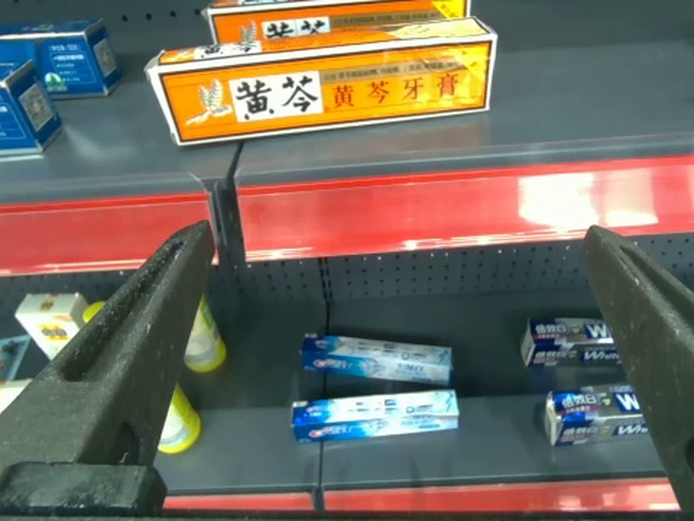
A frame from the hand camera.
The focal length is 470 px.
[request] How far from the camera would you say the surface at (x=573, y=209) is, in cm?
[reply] About 26cm from the camera.
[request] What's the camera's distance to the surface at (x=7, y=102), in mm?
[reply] Around 313mm.
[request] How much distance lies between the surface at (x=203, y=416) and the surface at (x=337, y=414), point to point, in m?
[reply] Approximately 0.18m.
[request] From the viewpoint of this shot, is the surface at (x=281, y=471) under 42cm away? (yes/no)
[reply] no
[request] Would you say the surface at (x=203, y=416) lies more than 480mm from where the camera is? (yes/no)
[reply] yes
